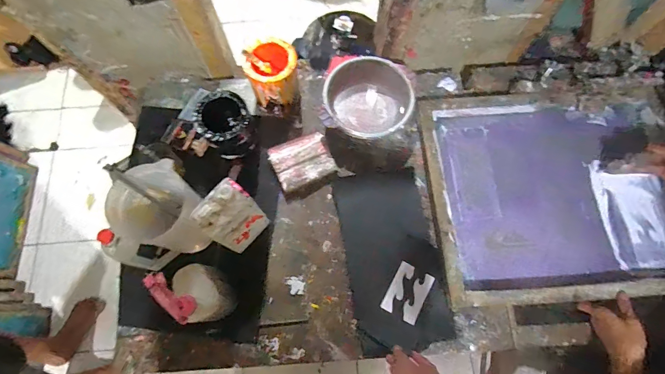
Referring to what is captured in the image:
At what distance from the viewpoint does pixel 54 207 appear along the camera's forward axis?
60.69 inches

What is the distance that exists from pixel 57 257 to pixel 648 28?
2.222 m

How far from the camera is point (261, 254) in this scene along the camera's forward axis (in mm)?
794

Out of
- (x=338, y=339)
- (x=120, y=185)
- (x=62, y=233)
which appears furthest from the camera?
(x=62, y=233)

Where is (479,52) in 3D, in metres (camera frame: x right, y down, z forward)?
(0.403, -0.370, 1.018)

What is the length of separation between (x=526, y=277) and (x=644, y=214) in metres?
0.307

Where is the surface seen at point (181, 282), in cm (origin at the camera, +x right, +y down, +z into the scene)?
(-25.7, 16.2, 62.6)

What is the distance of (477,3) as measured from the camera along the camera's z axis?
0.821 metres

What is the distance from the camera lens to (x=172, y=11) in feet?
2.633

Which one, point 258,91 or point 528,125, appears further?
point 528,125

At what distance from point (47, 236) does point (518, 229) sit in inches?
68.64

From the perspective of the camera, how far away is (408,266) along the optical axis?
0.758 m

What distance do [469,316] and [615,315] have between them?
0.260 m

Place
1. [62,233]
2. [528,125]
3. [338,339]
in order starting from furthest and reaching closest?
[62,233] → [528,125] → [338,339]

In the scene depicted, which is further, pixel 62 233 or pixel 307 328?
pixel 62 233

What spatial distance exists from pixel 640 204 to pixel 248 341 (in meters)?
0.888

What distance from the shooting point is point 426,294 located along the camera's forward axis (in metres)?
0.741

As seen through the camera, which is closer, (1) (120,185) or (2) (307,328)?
(1) (120,185)

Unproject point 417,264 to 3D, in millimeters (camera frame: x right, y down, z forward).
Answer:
(175, 159, 759)

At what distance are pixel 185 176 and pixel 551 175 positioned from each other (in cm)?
84.2

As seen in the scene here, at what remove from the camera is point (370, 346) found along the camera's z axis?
2.380ft

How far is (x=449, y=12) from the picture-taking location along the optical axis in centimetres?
85.1

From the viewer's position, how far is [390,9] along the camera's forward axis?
85.8 centimetres
